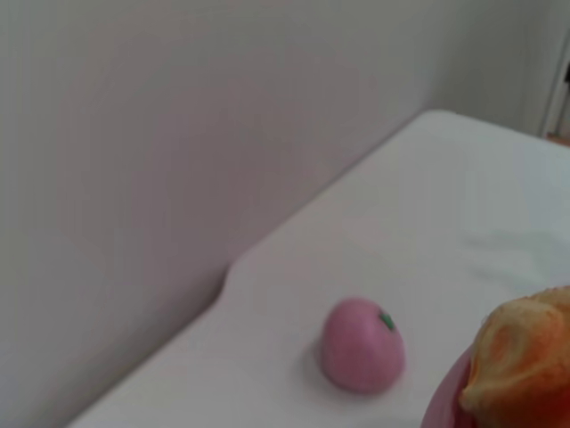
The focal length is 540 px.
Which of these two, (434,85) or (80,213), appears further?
(434,85)

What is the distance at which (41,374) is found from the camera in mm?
384

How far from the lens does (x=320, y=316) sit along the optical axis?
437 mm

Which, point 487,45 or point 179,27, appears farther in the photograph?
point 487,45

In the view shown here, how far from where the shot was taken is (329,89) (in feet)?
1.794

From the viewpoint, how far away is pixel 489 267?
0.479 m

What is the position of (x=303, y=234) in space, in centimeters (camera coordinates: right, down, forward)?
(2.3, 1.7, 51.8)

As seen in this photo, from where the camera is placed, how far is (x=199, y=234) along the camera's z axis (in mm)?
467

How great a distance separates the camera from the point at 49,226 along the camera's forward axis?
13.65 inches

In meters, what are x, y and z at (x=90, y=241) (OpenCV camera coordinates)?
(-0.130, 0.017, 0.377)

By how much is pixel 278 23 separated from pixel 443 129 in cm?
30.6

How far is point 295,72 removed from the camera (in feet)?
1.602

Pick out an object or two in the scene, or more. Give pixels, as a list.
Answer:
- bread (525, 358)

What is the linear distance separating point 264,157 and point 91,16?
22.1 cm

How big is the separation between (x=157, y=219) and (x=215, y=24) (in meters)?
0.151

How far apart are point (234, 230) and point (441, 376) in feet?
0.720

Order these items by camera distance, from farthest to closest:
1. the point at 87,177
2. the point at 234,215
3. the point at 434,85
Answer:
the point at 434,85, the point at 234,215, the point at 87,177

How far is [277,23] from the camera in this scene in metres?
0.441
